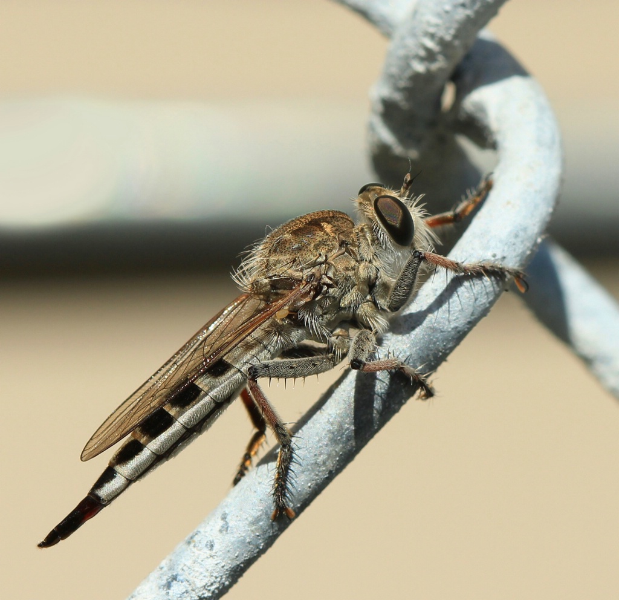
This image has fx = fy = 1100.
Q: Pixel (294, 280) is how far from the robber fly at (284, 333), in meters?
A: About 0.003 meters.
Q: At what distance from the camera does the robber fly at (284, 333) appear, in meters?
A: Maybe 0.054 meters.
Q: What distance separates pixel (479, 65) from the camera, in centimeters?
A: The camera is 4.3 centimeters from pixel (479, 65).
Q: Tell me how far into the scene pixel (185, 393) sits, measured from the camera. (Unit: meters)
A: 0.052 meters from the camera.
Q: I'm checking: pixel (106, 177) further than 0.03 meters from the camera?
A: Yes.
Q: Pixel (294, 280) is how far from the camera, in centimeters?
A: The camera is 5.1 centimeters from pixel (294, 280).
